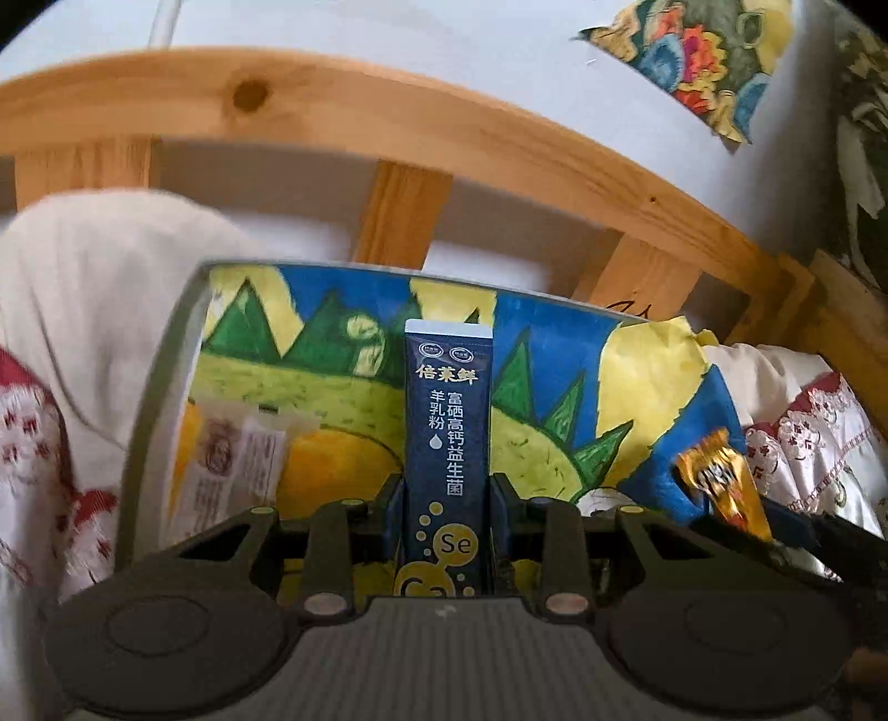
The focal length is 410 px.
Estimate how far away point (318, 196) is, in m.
0.227
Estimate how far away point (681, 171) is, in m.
0.326
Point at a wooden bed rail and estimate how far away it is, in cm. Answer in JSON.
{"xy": [513, 153], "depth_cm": 22.5}
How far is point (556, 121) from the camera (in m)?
0.276
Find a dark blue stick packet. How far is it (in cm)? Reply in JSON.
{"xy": [448, 356], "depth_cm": 18.4}
